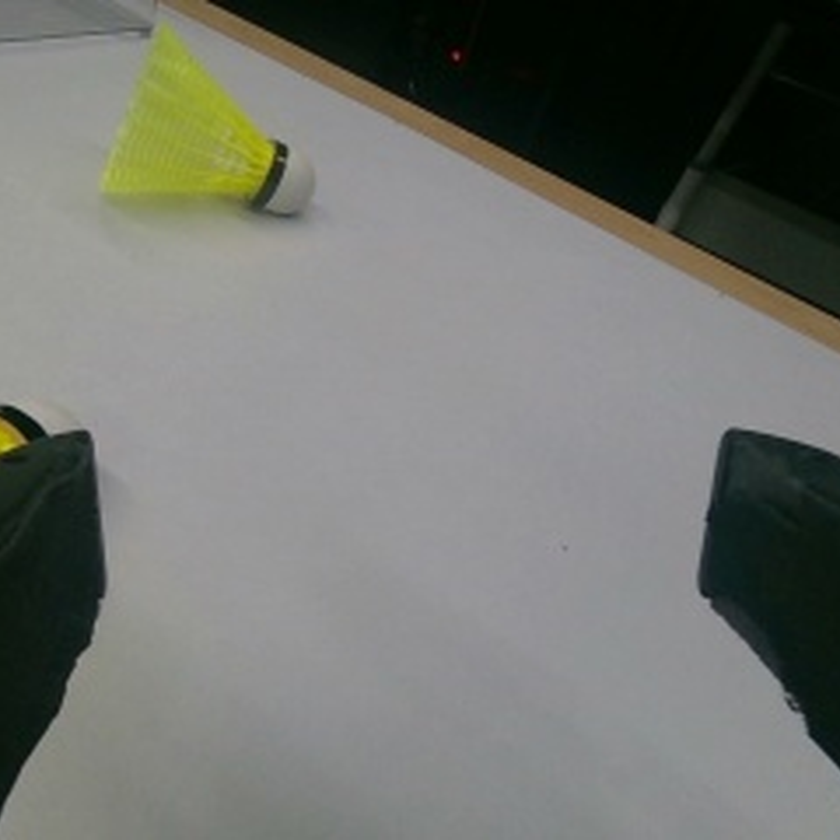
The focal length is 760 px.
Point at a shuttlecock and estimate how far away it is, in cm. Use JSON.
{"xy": [194, 148], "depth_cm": 28.9}
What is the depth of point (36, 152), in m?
0.310
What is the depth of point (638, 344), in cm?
31.4
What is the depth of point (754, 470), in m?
0.084
